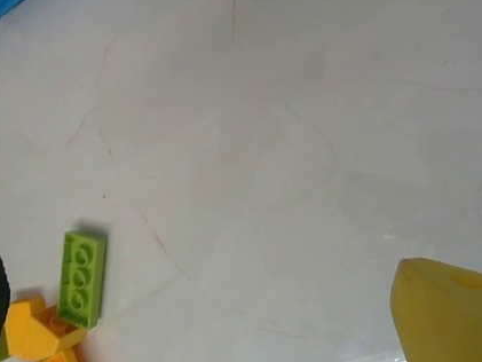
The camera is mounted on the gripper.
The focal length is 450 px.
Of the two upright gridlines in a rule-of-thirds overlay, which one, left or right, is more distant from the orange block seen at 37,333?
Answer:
right
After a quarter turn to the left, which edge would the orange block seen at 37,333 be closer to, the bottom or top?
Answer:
bottom
